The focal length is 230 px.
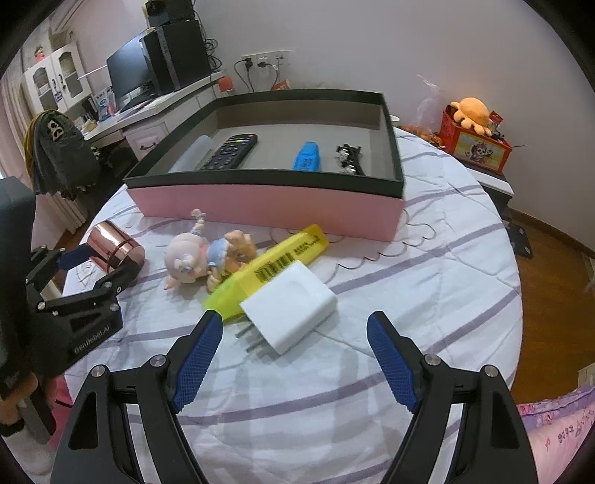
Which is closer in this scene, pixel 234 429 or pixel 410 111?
pixel 234 429

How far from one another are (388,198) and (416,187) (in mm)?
99

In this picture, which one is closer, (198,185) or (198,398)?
(198,398)

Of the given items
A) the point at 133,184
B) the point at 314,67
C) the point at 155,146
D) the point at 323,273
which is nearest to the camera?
the point at 323,273

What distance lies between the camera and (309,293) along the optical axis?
0.14m

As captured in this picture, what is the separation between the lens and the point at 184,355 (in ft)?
0.25

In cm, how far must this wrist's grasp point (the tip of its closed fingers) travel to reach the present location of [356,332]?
4.2

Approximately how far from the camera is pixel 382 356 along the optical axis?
0.302 feet

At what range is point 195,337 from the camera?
87mm

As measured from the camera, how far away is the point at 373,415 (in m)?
0.10

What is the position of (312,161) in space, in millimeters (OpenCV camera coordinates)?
(19, -95, 220)

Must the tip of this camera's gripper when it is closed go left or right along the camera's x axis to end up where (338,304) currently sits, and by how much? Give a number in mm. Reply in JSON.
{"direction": "right", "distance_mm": 29}

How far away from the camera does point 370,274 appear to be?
0.16m

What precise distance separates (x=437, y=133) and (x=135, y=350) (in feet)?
4.19

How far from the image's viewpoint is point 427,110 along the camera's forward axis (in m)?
0.74

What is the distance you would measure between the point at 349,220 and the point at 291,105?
24.9 centimetres

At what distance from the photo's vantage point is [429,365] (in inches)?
2.64

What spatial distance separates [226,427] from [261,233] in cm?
15.5

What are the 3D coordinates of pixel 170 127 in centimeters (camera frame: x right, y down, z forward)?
(-51.0, -52.9, 74.1)

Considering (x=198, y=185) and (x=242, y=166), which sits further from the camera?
(x=242, y=166)

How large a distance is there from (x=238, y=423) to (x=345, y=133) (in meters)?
0.34

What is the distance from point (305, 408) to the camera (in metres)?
0.11

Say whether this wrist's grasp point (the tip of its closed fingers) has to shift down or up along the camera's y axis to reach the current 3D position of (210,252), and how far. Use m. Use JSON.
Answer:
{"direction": "up", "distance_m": 0.038}

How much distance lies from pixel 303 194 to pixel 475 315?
158 mm

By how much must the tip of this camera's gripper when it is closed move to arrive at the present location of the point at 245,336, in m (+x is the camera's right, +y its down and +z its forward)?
(-0.034, 0.018, 0.017)

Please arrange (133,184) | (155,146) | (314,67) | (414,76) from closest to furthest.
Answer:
(133,184) < (155,146) < (414,76) < (314,67)

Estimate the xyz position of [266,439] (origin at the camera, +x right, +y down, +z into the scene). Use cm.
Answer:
(-1.6, 10.8, 10.2)
